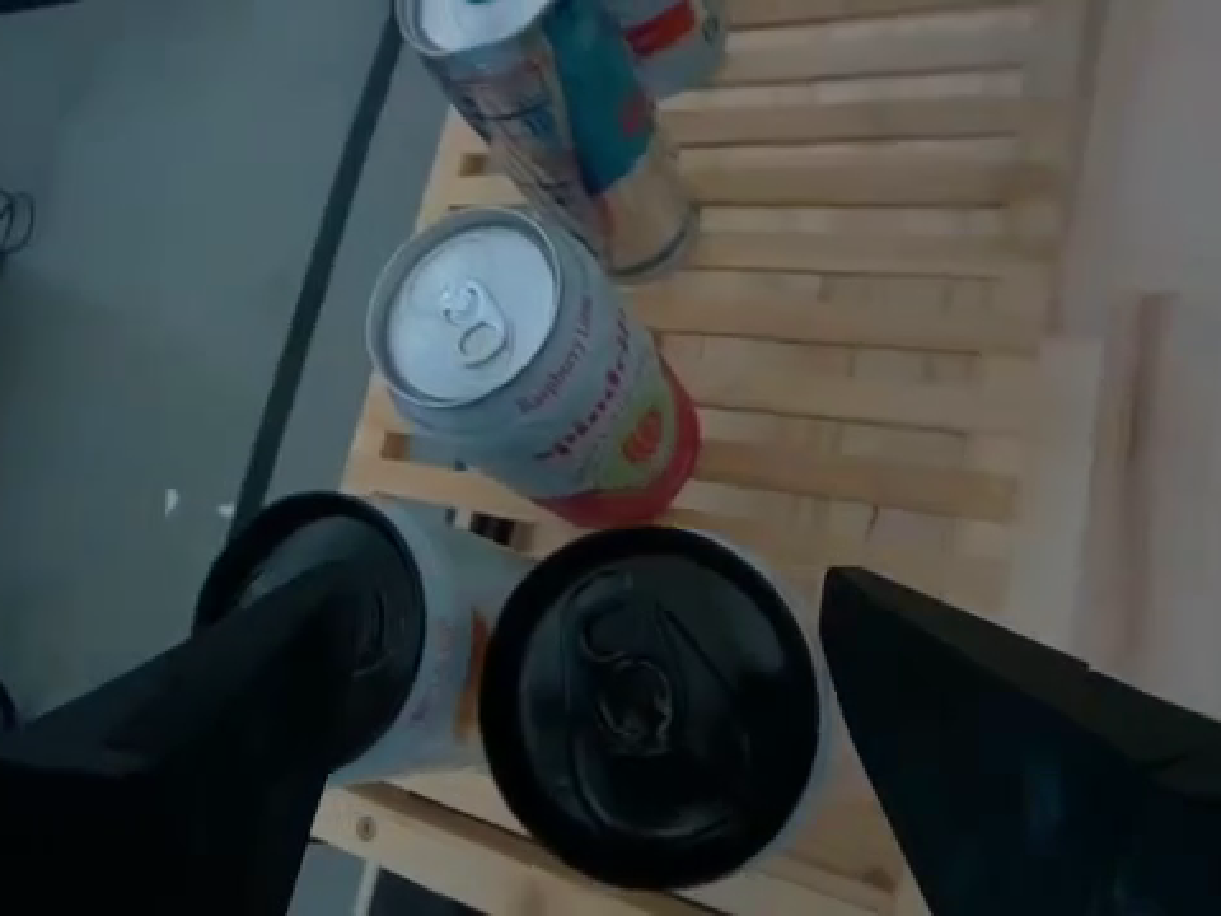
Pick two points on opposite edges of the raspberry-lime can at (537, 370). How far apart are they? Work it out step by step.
True span ≈ 5.9 cm
Endpoints: (475, 469), (602, 269)
Span in pixels = √((602 − 475)² + (469 − 269)²) = 237 px
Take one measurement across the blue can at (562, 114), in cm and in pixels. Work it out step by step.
True span ≈ 4.6 cm
Endpoints: (499, 161), (632, 63)
Span in pixels = √((632 − 499)² + (161 − 63)²) = 165 px
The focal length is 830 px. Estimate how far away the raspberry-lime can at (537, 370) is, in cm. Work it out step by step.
Depth = focal length × true span ÷ span in pixels = 830 × 5.9 ÷ 237 = 20.7 cm
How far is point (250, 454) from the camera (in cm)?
168.8
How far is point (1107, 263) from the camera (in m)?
0.40
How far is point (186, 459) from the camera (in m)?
1.76
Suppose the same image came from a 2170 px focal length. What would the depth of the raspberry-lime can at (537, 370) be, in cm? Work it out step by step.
Depth = focal length × true span ÷ span in pixels = 2170 × 5.9 ÷ 237 = 54.0 cm
